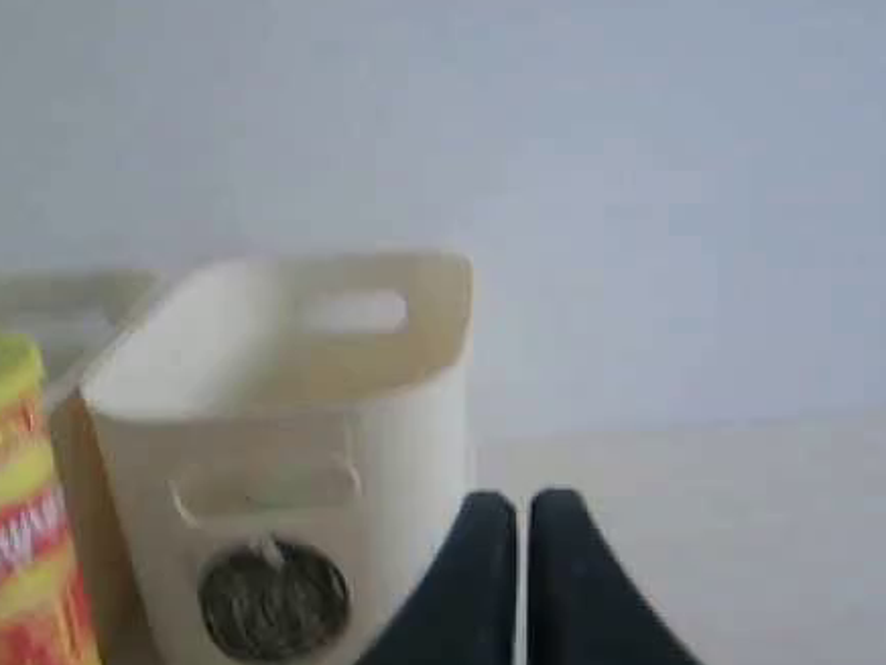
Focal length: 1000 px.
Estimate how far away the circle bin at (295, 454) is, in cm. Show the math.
True size ≈ 16.5 cm
Edges: (106, 471), (470, 471)
Apparent size = 470 - 106 = 364 px
Distance from the camera = focal length · true size / apparent size = 1000 · 16.5 / 364 = 45.3 cm
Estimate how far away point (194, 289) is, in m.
0.620
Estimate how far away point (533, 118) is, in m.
0.648
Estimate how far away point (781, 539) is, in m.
0.571
